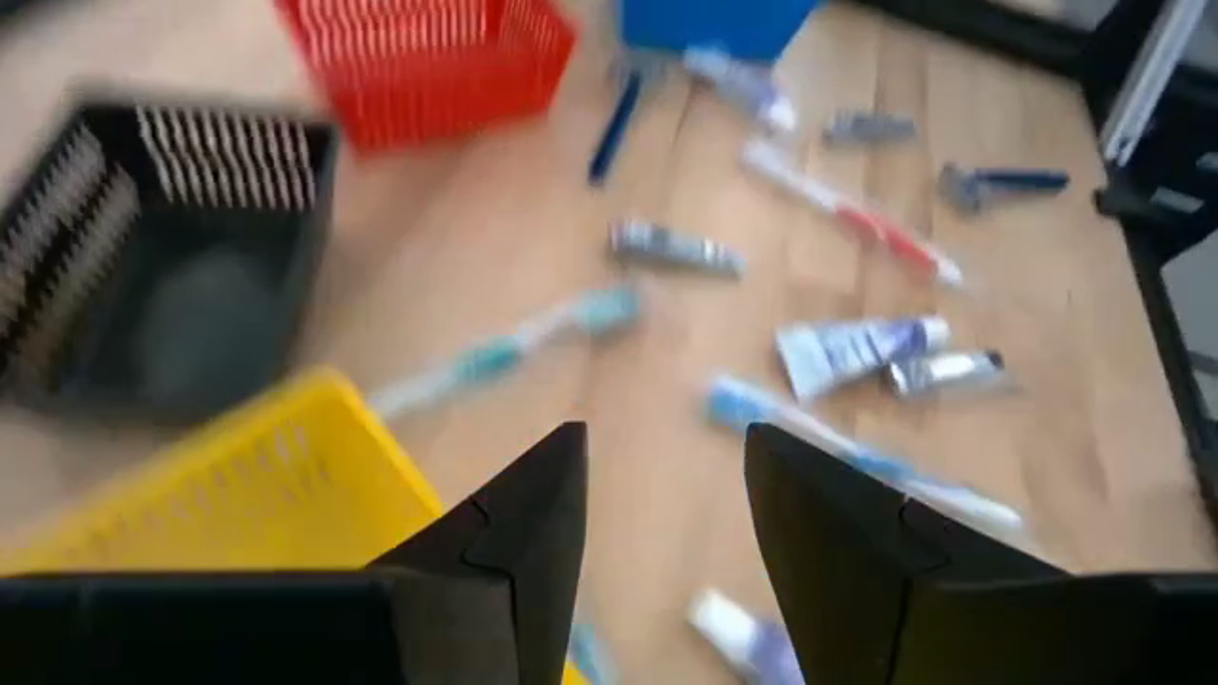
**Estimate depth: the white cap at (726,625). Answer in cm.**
About 24.3cm

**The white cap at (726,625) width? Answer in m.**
About 0.018m

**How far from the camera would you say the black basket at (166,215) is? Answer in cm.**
About 30.6cm

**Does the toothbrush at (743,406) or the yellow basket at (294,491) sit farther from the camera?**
The toothbrush

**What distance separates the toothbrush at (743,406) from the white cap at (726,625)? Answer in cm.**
About 9.7cm

